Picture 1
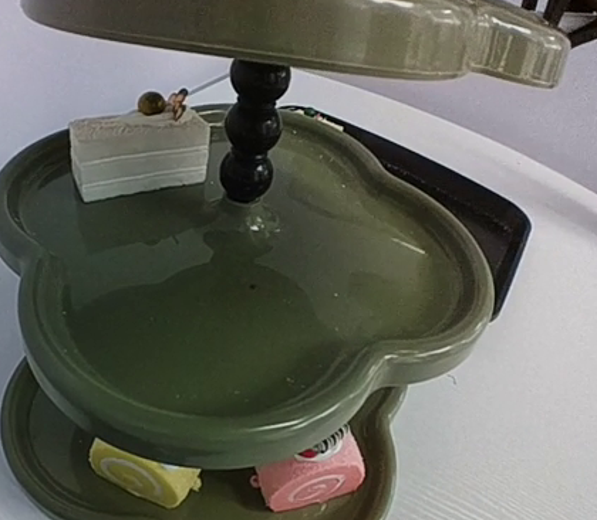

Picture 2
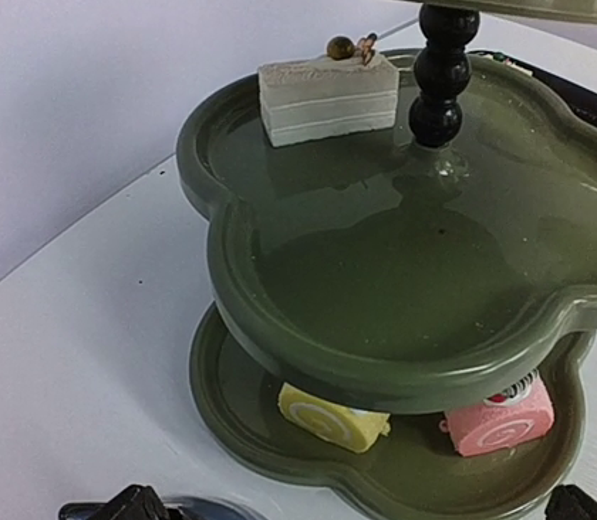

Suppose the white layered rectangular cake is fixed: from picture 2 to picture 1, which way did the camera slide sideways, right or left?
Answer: Right
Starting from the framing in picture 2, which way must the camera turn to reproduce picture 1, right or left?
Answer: Right
